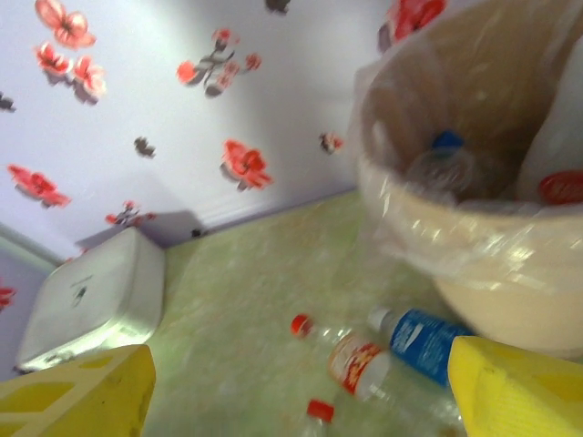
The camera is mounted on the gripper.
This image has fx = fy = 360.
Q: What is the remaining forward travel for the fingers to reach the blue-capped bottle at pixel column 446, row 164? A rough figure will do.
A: Approximately 21cm
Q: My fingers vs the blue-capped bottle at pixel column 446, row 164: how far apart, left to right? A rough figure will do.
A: 12cm right
